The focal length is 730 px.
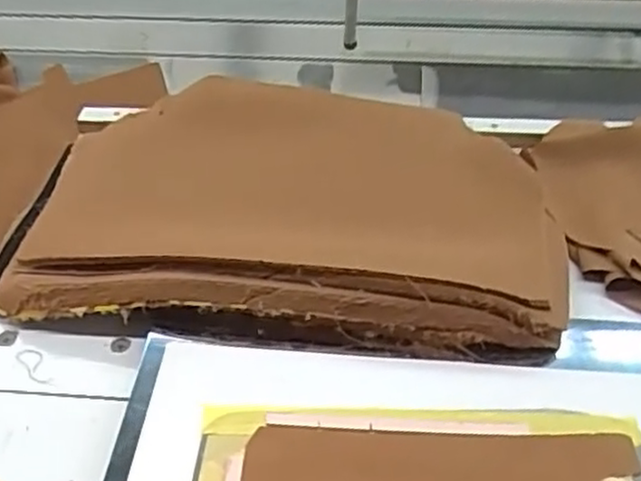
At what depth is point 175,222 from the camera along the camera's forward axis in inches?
23.13

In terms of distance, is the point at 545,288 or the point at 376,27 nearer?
the point at 545,288

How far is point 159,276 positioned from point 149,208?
0.09 metres

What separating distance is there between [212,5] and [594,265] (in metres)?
0.67

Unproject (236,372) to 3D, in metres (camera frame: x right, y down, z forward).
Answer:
(-0.060, 0.095, 0.514)

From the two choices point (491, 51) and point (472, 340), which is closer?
point (472, 340)

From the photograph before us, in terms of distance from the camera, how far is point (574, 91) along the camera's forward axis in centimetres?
97.5

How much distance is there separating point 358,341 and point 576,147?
30.9 cm

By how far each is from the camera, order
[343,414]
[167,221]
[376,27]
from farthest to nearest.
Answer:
[376,27] → [167,221] → [343,414]

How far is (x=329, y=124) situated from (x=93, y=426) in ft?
1.14

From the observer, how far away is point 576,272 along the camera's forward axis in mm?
604

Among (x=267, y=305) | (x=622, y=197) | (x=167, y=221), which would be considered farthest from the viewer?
(x=622, y=197)

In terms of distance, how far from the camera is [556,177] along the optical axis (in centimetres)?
65.4

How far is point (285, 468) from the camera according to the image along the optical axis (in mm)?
435

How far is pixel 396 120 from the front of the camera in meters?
0.69

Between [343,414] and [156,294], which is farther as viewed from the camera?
[156,294]

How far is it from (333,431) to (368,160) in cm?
27.2

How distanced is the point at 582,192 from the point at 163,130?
389 millimetres

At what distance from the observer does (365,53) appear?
3.266 feet

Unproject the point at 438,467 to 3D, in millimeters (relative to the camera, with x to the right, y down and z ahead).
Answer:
(72, 139, 439)

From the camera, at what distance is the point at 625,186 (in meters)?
0.67

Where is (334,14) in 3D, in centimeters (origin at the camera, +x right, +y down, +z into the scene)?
(1.6, -29.2, 98.1)

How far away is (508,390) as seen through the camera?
49.0 cm
